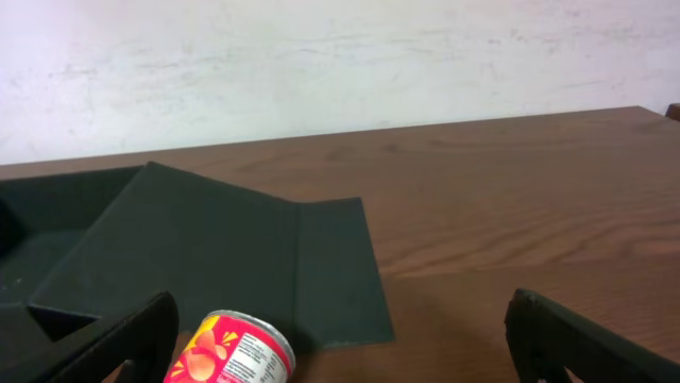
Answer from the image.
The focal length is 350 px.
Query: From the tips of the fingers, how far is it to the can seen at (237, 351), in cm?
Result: 12.5 cm
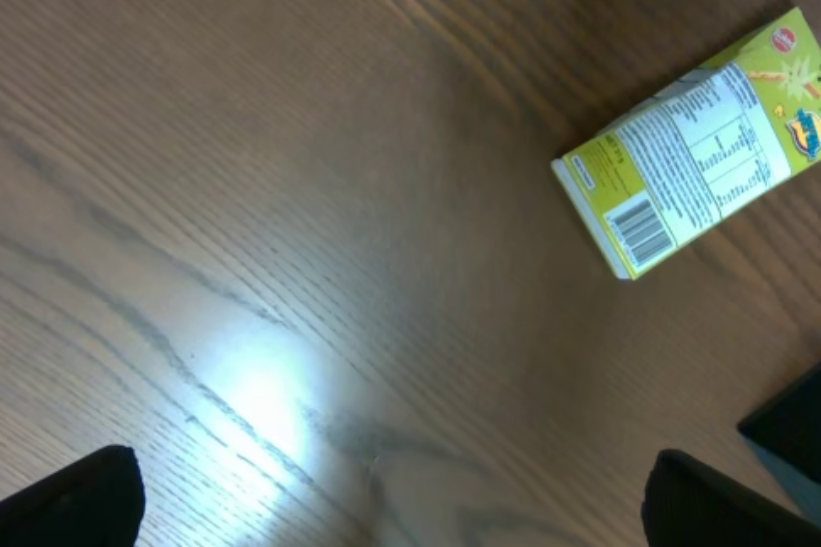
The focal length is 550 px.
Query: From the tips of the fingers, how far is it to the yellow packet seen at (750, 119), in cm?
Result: 29.8 cm
